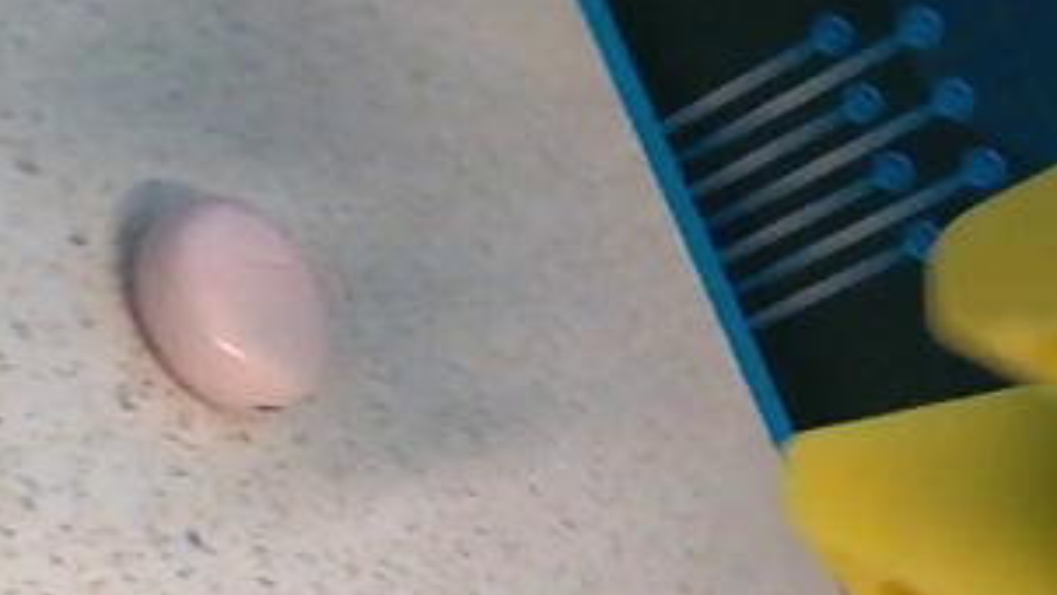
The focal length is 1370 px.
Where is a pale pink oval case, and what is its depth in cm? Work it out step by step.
Location: (225, 295)
Edges: (229, 201), (229, 407)
Span in pixels = 407 - 201 = 206 px
Actual span ~ 4.7 cm
Distance = focal length * actual span / span in pixels = 1370 * 4.7 / 206 = 31.3 cm
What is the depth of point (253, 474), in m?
0.306
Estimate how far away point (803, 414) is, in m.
0.695
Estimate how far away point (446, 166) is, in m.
0.450
